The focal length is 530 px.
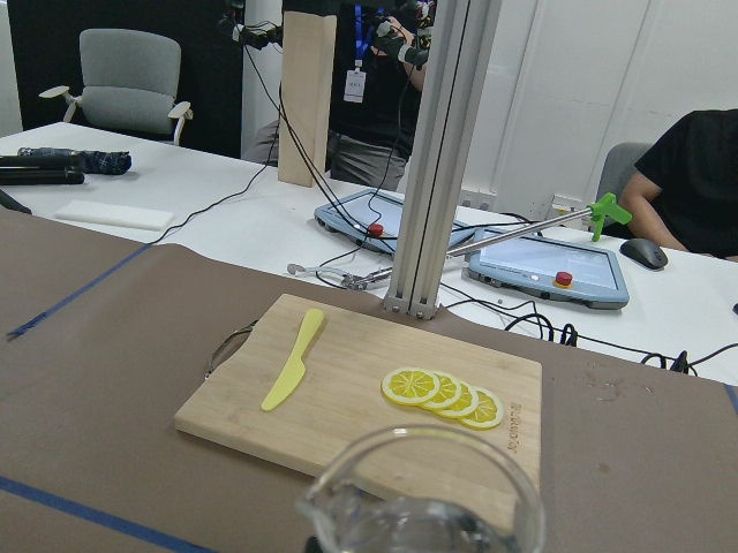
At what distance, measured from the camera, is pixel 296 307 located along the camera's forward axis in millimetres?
656

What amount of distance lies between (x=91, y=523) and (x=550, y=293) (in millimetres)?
795

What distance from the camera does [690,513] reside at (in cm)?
48.1

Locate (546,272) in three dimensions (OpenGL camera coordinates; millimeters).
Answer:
(335, 4, -1018)

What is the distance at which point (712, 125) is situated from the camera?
4.765ft

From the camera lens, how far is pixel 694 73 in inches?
83.70

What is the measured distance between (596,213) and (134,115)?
6.711 ft

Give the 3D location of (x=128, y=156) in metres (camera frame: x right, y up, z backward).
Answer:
(-0.570, 0.280, -1.256)

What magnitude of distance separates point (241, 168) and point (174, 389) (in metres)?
0.96

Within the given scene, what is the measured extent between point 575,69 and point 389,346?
2044mm

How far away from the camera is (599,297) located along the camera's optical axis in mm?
959

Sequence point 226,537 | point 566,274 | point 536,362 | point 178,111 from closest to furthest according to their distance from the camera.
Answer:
point 226,537
point 536,362
point 566,274
point 178,111

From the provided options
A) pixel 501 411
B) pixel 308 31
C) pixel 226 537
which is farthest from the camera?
pixel 308 31

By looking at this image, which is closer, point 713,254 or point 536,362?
point 536,362

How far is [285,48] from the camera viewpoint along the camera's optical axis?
47.27 inches

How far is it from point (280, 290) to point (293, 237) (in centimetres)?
38.2

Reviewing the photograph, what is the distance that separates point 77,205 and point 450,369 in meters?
0.88

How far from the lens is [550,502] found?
473mm

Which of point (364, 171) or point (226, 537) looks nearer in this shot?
point (226, 537)

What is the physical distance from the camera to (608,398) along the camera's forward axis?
1.988 ft

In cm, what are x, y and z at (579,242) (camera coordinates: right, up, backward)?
(46.5, 7.2, -118.6)

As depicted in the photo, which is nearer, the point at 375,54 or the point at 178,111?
the point at 375,54

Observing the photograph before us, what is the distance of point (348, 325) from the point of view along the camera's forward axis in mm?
636
